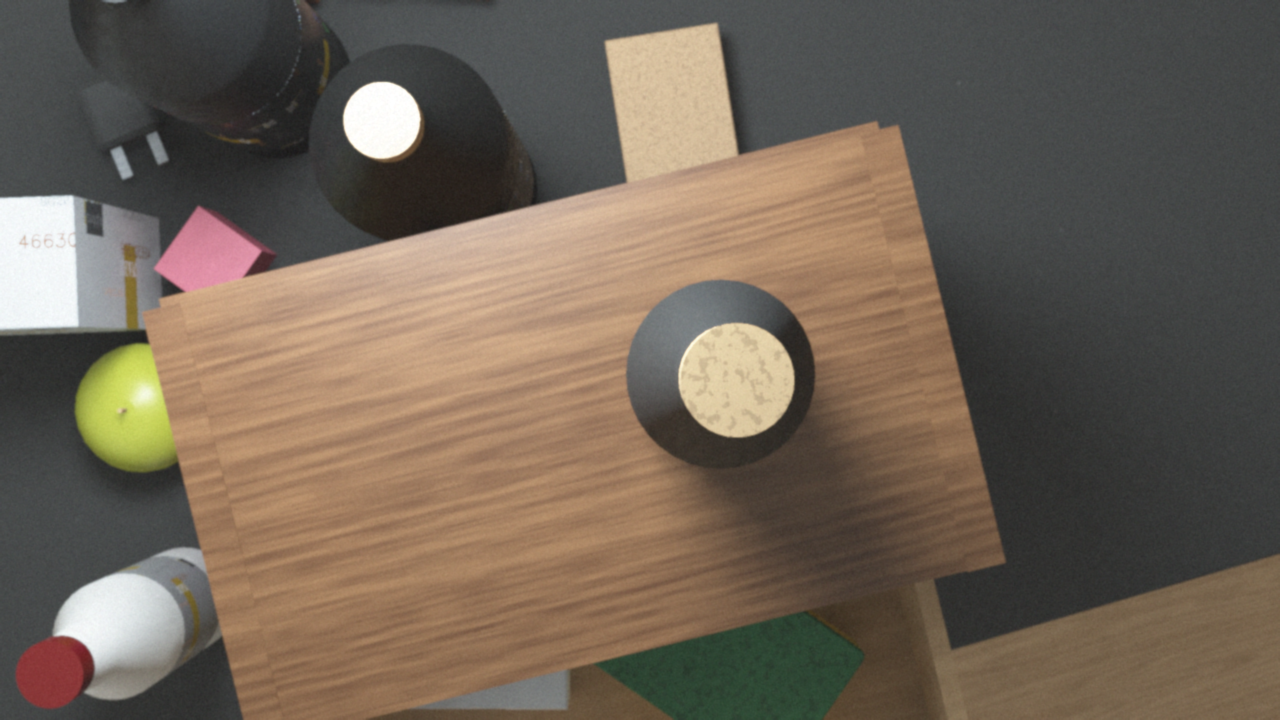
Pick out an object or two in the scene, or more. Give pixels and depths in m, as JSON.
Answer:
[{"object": "box", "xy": [671, 100], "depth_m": 0.976}, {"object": "block", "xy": [212, 253], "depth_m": 0.965}]

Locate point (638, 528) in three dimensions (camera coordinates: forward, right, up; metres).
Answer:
(0.691, -0.001, -0.067)

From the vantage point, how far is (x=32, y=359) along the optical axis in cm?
100.8

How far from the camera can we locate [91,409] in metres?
0.947

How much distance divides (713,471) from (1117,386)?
15.89 inches

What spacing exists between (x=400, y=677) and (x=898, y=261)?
0.257m

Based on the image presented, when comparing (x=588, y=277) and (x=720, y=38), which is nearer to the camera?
(x=588, y=277)

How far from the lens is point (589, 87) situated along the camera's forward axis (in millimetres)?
1007

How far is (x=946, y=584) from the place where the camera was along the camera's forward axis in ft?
3.312

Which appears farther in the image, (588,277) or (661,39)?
(661,39)

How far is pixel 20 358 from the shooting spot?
100.8 centimetres

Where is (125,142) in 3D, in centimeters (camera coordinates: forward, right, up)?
(99.2, -29.2, 12.4)

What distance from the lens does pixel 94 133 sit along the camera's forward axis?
3.240 ft

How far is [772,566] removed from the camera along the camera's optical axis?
69.1cm

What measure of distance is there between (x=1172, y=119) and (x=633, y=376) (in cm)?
57.4

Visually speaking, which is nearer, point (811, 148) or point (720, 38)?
point (811, 148)

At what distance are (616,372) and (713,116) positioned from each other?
0.323 m

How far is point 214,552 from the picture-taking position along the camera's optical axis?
690 mm
